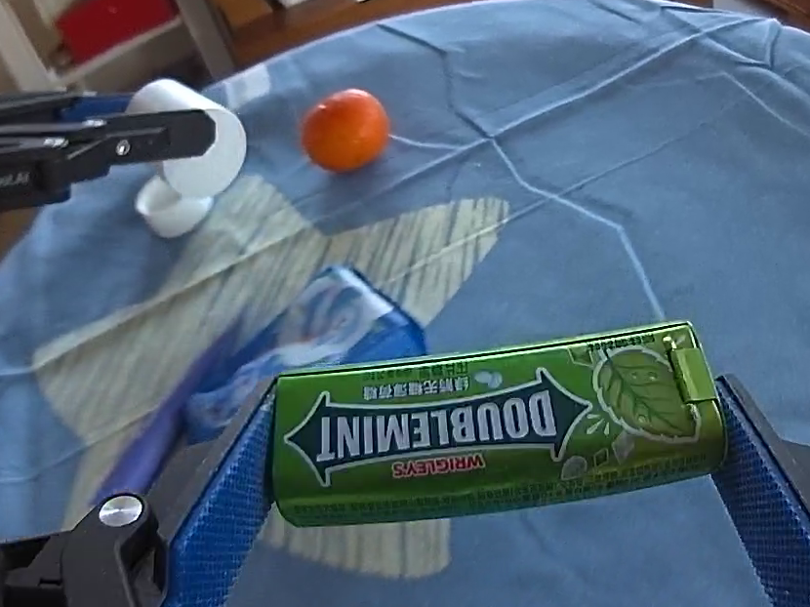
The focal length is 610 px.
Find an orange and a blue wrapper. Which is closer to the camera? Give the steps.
Orange: at (345, 130), depth ≈ 25.2 cm
Blue wrapper: at (331, 336), depth ≈ 17.9 cm
Depths: 17.9 < 25.2
Closer: blue wrapper
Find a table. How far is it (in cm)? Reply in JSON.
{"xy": [683, 209], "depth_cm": 21.4}
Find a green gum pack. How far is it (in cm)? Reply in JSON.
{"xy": [493, 426], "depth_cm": 10.3}
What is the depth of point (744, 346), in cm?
17.2
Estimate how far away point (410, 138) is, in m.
0.275
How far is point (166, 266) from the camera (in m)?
0.250
